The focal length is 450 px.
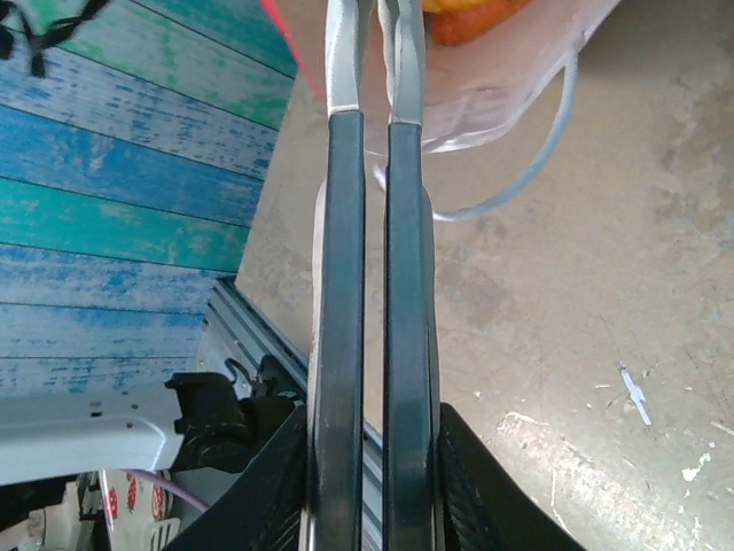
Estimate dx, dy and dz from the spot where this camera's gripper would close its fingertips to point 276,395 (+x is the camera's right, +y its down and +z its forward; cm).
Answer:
(-10.7, 11.0, 42.9)

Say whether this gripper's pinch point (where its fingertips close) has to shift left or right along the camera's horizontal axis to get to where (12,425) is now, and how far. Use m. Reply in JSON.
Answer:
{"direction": "left", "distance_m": 0.250}

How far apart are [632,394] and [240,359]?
50.7 centimetres

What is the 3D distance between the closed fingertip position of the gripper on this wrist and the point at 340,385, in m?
0.021

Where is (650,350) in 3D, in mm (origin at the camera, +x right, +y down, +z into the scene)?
(165, 45, 259)

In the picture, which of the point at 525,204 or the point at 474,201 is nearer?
the point at 525,204

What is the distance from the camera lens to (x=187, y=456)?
39.5 centimetres

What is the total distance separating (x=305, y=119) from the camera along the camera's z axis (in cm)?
58.4

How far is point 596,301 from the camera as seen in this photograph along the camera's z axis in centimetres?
28.6

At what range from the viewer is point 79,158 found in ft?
1.834

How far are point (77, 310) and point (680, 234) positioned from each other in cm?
69.9

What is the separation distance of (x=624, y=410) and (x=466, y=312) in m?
0.130

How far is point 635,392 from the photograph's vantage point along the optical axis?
26.3cm

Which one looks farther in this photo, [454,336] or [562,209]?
[454,336]

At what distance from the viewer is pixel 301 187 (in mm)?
571

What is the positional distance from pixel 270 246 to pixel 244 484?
0.568m

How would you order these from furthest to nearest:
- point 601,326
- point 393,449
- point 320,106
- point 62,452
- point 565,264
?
point 320,106
point 62,452
point 565,264
point 601,326
point 393,449

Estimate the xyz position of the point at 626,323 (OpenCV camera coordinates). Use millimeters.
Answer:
(158, 30, 271)

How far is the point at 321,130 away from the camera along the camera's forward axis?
1.814 feet

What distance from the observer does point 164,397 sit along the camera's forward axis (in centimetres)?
39.4

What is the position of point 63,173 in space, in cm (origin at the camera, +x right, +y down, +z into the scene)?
(-37.9, -12.3, 55.5)

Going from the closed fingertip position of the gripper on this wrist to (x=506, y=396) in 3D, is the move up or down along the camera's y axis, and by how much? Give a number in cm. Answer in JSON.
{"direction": "down", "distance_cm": 5.7}

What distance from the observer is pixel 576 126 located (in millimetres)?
309

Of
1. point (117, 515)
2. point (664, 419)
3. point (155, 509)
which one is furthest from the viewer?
point (117, 515)

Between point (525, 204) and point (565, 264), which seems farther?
point (525, 204)

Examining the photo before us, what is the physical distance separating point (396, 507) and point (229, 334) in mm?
636

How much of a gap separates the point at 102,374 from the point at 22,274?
0.194 m
